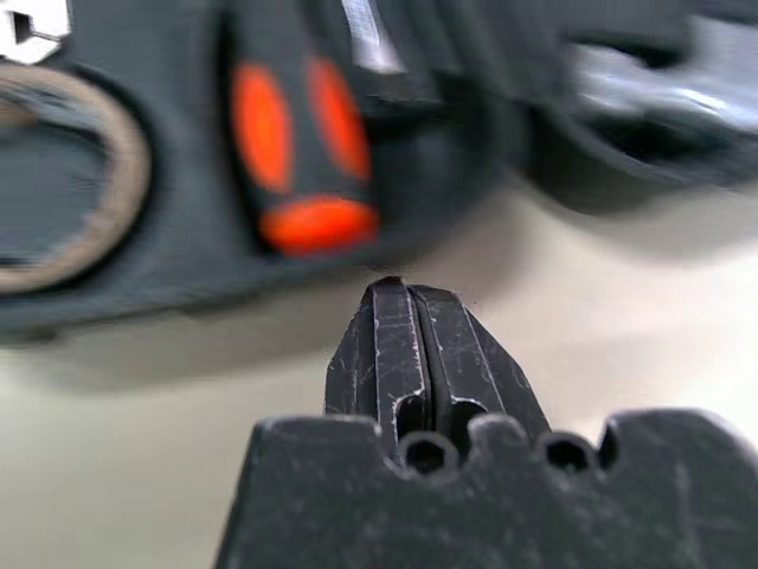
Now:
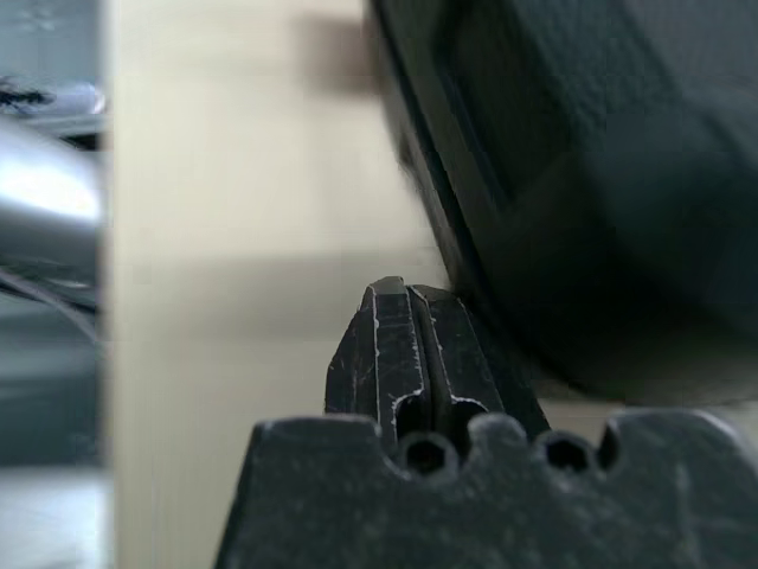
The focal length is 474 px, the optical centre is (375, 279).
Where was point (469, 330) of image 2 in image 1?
on the gripper
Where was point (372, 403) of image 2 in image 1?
on the gripper
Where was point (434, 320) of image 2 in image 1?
on the gripper
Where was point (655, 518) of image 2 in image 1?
on the gripper
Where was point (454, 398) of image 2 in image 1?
on the gripper
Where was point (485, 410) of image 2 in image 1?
on the gripper
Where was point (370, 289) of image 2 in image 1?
on the gripper
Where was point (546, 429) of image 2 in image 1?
on the gripper
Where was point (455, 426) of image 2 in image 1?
on the gripper
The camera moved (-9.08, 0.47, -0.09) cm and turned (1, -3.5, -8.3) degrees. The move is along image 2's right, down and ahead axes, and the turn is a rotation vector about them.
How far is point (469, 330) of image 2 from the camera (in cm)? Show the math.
Match in image 1: it moves with the camera, so can't triangulate
Depth by eye: about 7.3 cm
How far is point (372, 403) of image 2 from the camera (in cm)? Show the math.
Match in image 1: it moves with the camera, so can't triangulate
Depth by eye: about 6.0 cm
